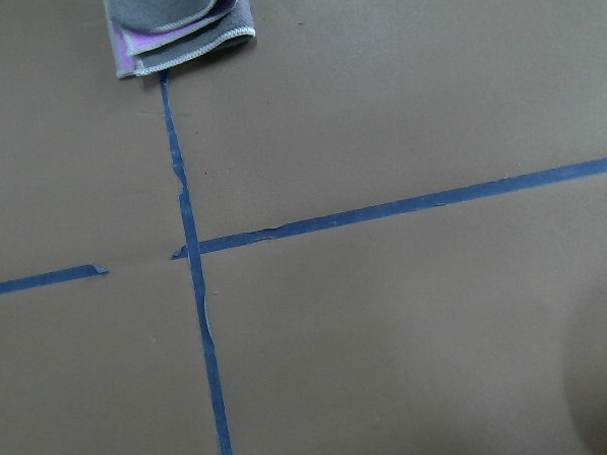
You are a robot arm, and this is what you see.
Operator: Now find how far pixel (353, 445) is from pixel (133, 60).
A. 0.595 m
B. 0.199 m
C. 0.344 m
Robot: C
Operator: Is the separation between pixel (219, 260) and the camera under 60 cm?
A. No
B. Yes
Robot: B
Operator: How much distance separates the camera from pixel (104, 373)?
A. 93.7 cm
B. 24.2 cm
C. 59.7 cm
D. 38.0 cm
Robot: D
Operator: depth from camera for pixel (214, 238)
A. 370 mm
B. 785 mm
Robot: A
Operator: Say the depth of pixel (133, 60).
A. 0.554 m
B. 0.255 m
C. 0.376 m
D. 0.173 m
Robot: C
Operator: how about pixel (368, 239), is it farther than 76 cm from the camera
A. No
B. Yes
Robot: A
